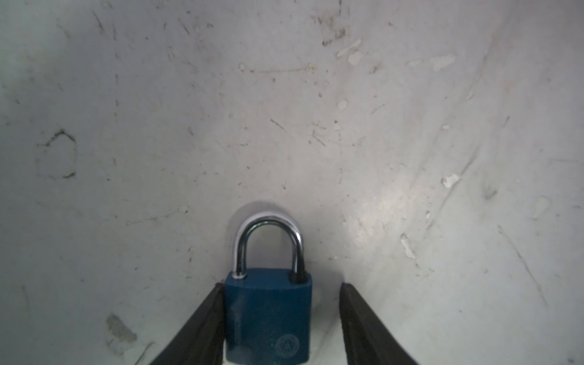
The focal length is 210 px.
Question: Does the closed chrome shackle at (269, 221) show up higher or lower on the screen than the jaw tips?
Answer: Higher

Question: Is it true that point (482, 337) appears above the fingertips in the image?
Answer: No

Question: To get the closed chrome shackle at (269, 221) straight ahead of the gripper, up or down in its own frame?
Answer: Up

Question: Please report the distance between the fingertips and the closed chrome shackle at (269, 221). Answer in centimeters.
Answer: About 3.4 centimeters

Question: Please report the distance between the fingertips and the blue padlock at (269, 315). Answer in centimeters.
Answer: About 1.3 centimeters

